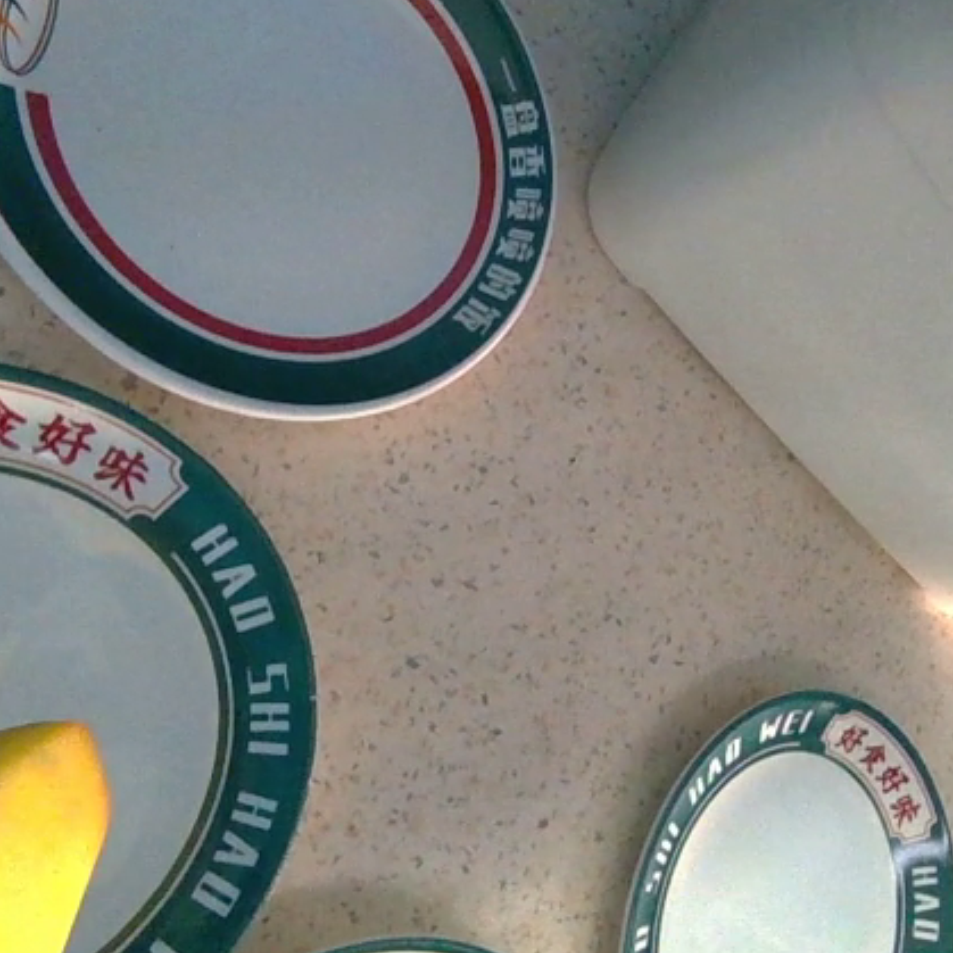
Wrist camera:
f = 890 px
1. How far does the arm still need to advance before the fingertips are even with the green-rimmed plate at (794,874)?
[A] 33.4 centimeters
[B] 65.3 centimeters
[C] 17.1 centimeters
C
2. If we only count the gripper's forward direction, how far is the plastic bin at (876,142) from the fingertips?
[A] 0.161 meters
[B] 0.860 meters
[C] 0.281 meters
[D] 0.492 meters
A
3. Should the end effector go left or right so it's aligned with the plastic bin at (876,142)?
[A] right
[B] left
A
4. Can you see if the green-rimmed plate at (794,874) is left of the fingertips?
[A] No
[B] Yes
A
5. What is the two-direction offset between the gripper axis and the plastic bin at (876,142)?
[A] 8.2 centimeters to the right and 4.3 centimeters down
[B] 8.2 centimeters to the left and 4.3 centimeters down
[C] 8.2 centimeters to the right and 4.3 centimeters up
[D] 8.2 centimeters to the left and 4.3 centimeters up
C
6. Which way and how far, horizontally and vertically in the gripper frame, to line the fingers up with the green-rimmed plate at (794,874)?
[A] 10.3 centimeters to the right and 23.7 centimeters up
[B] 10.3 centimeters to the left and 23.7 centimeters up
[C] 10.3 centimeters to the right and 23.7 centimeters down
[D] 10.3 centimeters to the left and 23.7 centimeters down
C
